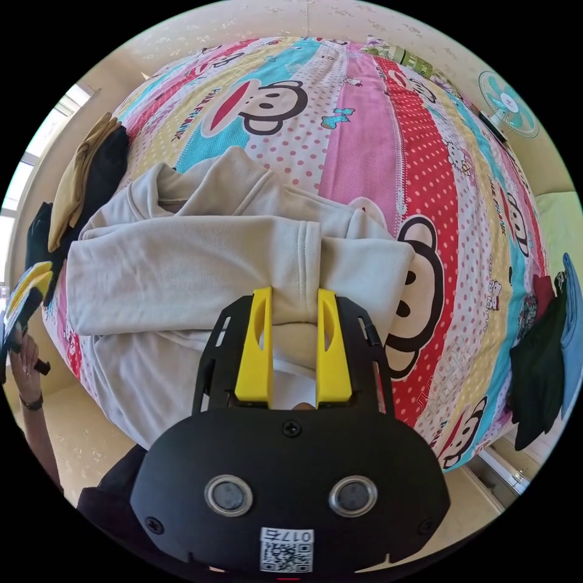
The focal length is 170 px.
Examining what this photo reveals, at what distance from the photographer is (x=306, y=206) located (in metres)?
0.178

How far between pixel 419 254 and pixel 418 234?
0.097ft

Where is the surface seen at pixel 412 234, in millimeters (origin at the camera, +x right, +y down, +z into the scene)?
(160, -85, 184)

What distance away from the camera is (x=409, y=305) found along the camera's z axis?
0.608 ft

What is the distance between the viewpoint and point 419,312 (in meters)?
0.184

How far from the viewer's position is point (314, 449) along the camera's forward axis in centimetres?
3.9

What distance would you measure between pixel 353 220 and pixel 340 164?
0.325 feet

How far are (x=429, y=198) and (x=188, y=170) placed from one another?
1.173ft

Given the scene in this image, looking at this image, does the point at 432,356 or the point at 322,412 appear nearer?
the point at 322,412

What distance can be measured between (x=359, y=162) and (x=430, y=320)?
9.46 inches

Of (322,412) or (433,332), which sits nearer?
(322,412)

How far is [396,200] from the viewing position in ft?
0.606

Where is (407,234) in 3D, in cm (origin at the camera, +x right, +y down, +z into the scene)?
(15.3, -8.4, 18.5)

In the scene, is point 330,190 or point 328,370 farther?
point 330,190

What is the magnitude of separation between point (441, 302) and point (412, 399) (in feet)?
0.471

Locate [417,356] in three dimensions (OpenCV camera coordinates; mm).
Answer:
(169, 77, 184)

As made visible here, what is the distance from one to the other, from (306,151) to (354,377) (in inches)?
10.64

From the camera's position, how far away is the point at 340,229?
17.7cm

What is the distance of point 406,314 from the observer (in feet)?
0.608

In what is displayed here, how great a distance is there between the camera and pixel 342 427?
0.045 meters

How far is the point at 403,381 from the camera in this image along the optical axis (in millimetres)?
183
